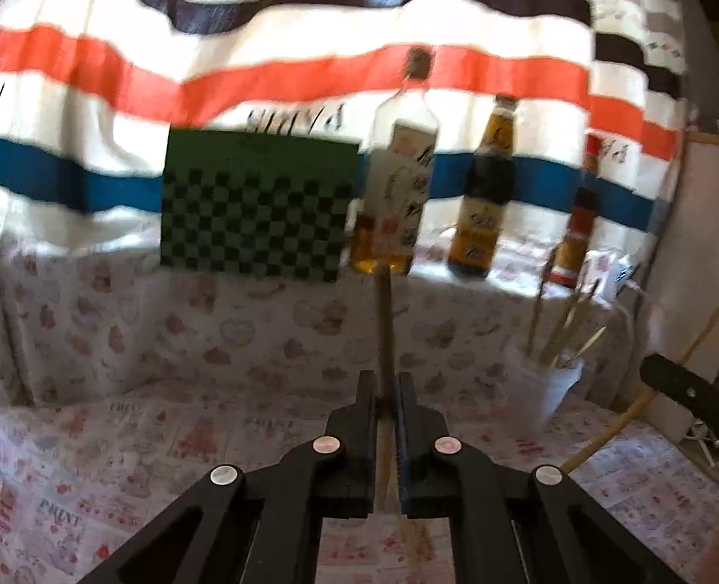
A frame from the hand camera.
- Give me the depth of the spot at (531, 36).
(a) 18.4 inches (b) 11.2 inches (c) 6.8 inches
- b
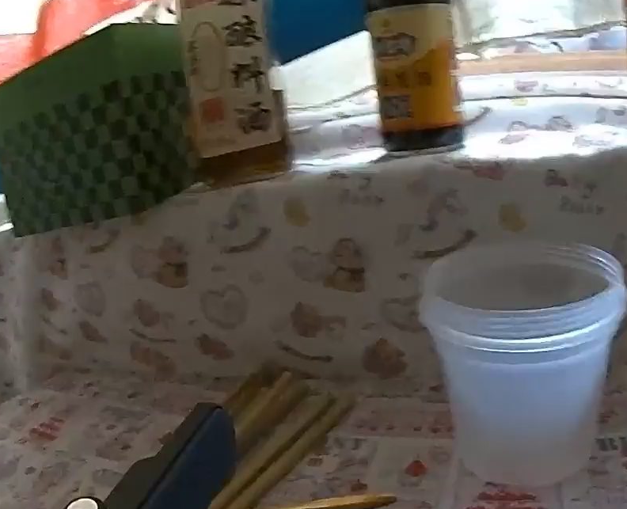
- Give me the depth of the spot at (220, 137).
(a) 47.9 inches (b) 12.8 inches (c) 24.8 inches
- b
